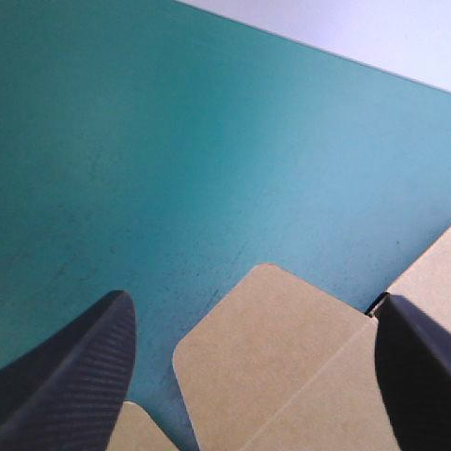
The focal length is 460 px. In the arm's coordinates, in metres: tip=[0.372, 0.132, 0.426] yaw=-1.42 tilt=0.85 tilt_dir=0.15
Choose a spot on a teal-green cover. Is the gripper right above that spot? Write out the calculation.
Teal-green cover: at (151, 147)
Where the gripper would land: (247, 416)
Offset right in the image ≈ -0.119 m
Offset up in the image ≈ 0.282 m
Image right, in the arm's axes = (cos(yaw), sin(yaw)) = (cos(-1.42), sin(-1.42)) = (0.150, -0.989)
Image up, in the arm's axes = (-sin(yaw), cos(yaw)) = (0.989, 0.150)
Move = offset right · image right + offset up · image up = -0.119 · (0.150, -0.989) + 0.282 · (0.989, 0.150) = (0.261, 0.160) m
Target = tip + move = (0.372, 0.132) + (0.261, 0.160) = (0.633, 0.292) m
Distance to move = √(0.261² + 0.160²) = 0.306 m
Lined up (within 0.02 m)? 0.306 ≥ 0.02, so no
